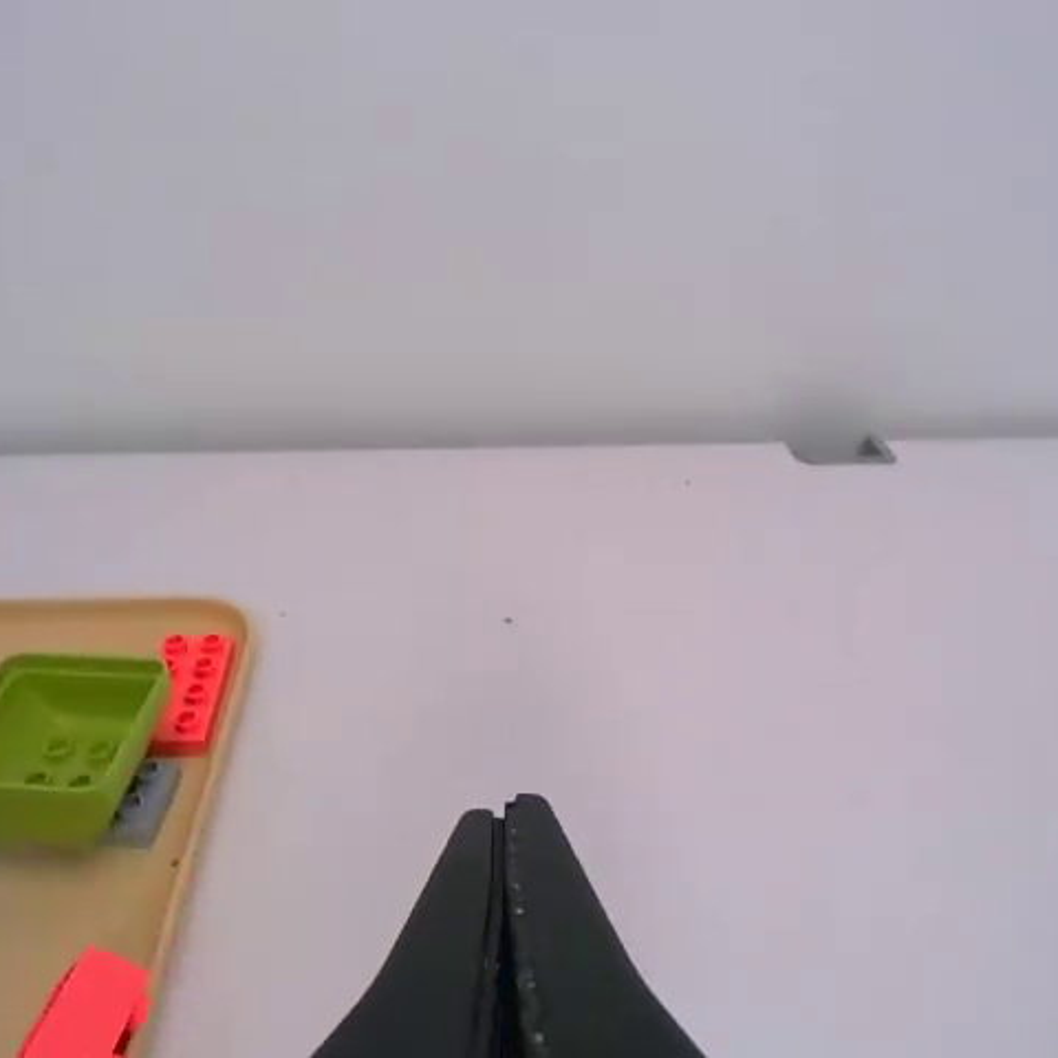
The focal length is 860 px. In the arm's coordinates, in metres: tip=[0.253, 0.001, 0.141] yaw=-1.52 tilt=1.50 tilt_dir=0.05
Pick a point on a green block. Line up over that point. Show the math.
Green block: pixel (34, 765)
Spot straight below the gripper: below the image
Error right in the image: about -0.162 m
Error up in the image: about 0.148 m
Image right, in the arm's axes = (cos(yaw), sin(yaw)) = (cos(-1.52), sin(-1.52)) = (0.051, -0.999)
Image up, in the arm's axes = (-sin(yaw), cos(yaw)) = (0.999, 0.051)
Move = error right * image right + error up * image up = -0.162 * (0.051, -0.999) + 0.148 * (0.999, 0.051) = (0.140, 0.169) m
Goal = tip + move = (0.253, 0.001) + (0.140, 0.169) = (0.393, 0.170) m
Length of the move = sqrt(0.140^2 + 0.169^2) = 0.219 m
Already lined up (within 0.02 m)? 0.219 >= 0.02, so no
